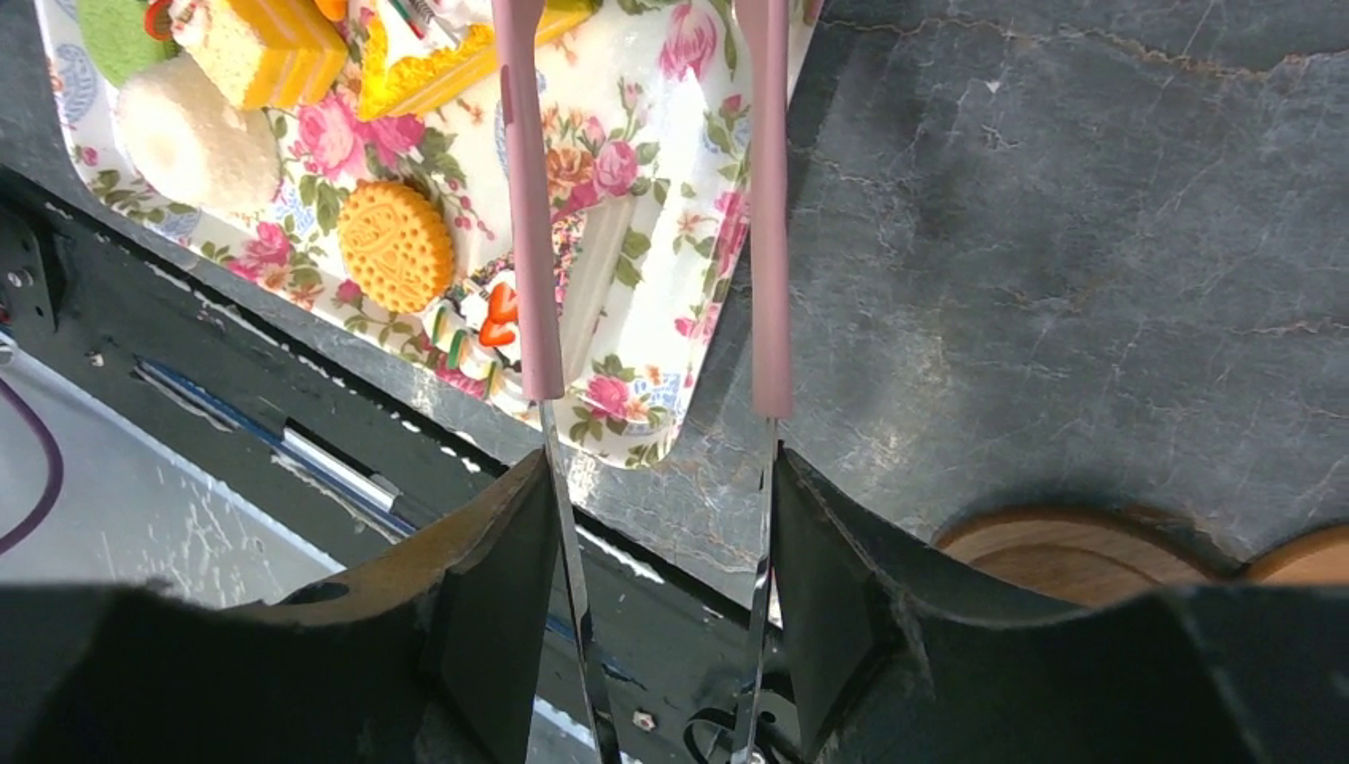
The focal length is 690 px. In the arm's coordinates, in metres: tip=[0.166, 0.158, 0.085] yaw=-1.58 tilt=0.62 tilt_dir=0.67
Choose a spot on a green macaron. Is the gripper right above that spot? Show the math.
Green macaron: pixel (124, 48)
Spot straight below the gripper: (768, 344)
Offset right in the image ≈ -0.254 m
Offset up in the image ≈ 0.088 m
Image right, in the arm's axes = (cos(yaw), sin(yaw)) = (cos(-1.58), sin(-1.58)) = (-0.009, -1.000)
Image up, in the arm's axes = (-sin(yaw), cos(yaw)) = (1.000, -0.009)
Move = offset right × image right + offset up × image up = -0.254 × (-0.009, -1.000) + 0.088 × (1.000, -0.009) = (0.090, 0.253) m
Goal = tip + move = (0.166, 0.158) + (0.090, 0.253) = (0.256, 0.411) m
Length of the move = √(0.090² + 0.253²) = 0.269 m
Lined up (within 0.02 m)? 0.269 ≥ 0.02, so no
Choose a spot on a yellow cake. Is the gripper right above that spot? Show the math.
Yellow cake: pixel (264, 46)
Spot straight below the gripper: (768, 344)
Offset right in the image ≈ -0.147 m
Offset up in the image ≈ 0.086 m
Image right, in the arm's axes = (cos(yaw), sin(yaw)) = (cos(-1.58), sin(-1.58)) = (-0.009, -1.000)
Image up, in the arm's axes = (-sin(yaw), cos(yaw)) = (1.000, -0.009)
Move = offset right × image right + offset up × image up = -0.147 × (-0.009, -1.000) + 0.086 × (1.000, -0.009) = (0.087, 0.146) m
Goal = tip + move = (0.166, 0.158) + (0.087, 0.146) = (0.253, 0.304) m
Length of the move = √(0.087² + 0.146²) = 0.170 m
Lined up (within 0.02 m)? 0.170 ≥ 0.02, so no
